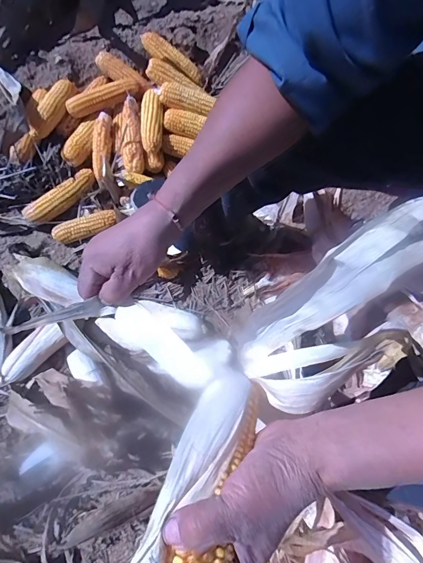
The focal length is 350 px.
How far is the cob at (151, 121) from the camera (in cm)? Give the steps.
Endpoints: (151, 88), (151, 152)
True size ≈ 14.7 cm
Size in pixels = 152 - 88 = 64 px
Distance from the camera = focal length × true size / size in pixels = 350 × 14.7 / 64 = 80.4 cm
